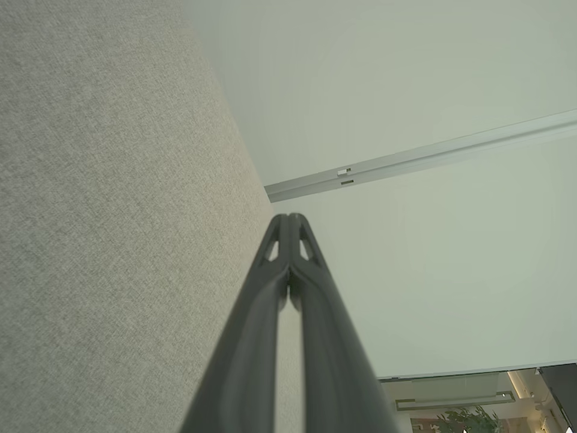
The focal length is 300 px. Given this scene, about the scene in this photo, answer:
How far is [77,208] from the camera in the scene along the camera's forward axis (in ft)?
0.55

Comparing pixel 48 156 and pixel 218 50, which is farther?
pixel 218 50

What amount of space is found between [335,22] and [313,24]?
4.7 cm

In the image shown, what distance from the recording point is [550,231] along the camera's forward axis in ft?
2.76

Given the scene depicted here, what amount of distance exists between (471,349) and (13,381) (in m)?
1.39

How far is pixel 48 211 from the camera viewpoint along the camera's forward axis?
153mm

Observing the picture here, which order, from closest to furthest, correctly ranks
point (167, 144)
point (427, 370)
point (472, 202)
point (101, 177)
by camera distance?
point (101, 177) < point (167, 144) < point (472, 202) < point (427, 370)

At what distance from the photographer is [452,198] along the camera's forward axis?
819mm

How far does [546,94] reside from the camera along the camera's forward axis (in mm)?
646

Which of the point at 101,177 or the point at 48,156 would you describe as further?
the point at 101,177

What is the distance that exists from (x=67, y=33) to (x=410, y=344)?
1328 mm

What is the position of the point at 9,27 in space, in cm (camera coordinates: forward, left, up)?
(14.7, 15.6, 10.5)

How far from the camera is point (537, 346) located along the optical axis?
1104 millimetres

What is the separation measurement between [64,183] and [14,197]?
0.093 feet

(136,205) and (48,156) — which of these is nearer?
(48,156)

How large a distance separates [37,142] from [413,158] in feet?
2.53

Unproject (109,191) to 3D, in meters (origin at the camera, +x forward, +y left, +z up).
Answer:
(0.191, 0.120, 0.017)

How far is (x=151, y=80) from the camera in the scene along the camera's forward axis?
0.843 ft

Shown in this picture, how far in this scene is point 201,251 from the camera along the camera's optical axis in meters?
0.28

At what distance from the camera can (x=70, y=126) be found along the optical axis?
0.17 meters

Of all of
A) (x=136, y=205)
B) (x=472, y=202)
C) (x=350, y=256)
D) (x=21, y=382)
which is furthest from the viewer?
(x=350, y=256)

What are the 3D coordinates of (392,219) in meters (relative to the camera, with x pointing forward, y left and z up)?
(0.875, -0.310, -0.009)

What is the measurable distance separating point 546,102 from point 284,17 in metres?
0.62
